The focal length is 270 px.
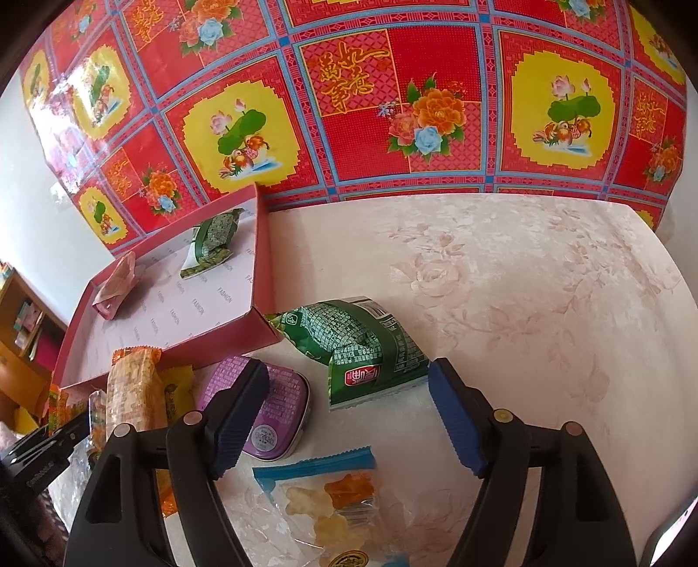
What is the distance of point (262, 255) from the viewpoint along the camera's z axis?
17.7 cm

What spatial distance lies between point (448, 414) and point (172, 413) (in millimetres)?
143

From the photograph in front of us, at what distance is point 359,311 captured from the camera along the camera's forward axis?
0.12 metres

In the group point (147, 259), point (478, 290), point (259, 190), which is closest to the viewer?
point (478, 290)

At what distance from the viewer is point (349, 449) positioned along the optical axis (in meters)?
0.11

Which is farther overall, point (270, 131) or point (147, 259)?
point (147, 259)

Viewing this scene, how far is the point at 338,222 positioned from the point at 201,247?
11.7 centimetres

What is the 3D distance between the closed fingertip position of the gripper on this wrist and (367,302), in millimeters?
32

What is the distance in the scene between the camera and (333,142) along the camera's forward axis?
0.654 ft

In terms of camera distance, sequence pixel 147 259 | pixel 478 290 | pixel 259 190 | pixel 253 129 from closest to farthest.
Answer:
pixel 478 290 < pixel 253 129 < pixel 259 190 < pixel 147 259

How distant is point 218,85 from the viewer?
0.15 meters

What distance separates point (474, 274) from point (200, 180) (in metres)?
0.27

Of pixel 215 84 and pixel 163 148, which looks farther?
pixel 163 148

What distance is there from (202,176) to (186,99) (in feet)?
0.29

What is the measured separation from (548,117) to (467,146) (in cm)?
8.3

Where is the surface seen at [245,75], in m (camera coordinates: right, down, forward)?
(-0.084, -0.174, 0.150)

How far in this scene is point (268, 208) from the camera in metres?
0.26

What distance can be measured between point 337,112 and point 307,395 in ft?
0.66

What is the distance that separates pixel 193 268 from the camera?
0.680 ft

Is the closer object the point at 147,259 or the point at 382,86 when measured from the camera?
the point at 382,86

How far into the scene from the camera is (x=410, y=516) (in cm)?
8.1

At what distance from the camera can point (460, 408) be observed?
7.7 centimetres

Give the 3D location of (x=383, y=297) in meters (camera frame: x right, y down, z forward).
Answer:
(0.020, 0.003, 0.157)

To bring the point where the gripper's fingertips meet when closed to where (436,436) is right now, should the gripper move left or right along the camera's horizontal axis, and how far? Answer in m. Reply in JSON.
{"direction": "right", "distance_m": 0.037}

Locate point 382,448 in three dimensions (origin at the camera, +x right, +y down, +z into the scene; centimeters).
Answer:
(1.5, 6.9, 10.4)

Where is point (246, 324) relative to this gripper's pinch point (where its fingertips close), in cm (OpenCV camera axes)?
(-5.5, -2.0, 0.3)

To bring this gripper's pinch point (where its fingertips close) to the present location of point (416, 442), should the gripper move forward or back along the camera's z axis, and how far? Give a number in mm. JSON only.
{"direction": "back", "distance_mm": 27}
